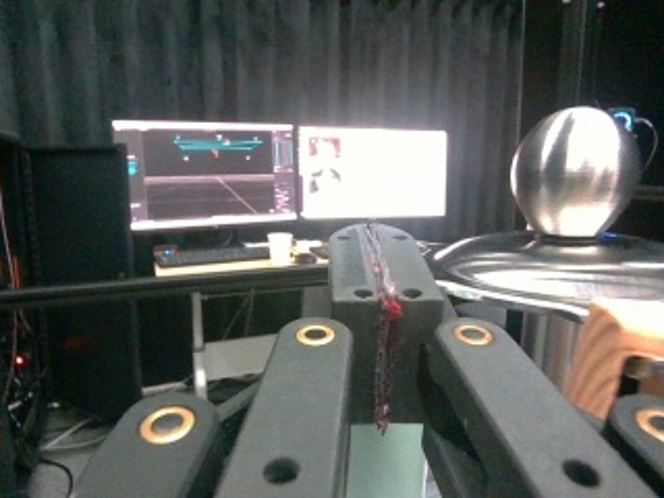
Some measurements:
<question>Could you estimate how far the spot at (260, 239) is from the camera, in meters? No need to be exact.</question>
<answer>1.64 m</answer>
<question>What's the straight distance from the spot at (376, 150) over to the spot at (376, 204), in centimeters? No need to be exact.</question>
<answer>21 cm</answer>
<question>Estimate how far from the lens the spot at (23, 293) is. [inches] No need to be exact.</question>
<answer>36 in</answer>
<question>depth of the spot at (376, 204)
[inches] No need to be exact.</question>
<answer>69 in</answer>
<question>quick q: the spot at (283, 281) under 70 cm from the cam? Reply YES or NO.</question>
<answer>NO</answer>
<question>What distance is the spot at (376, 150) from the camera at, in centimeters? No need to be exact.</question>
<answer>172 cm</answer>
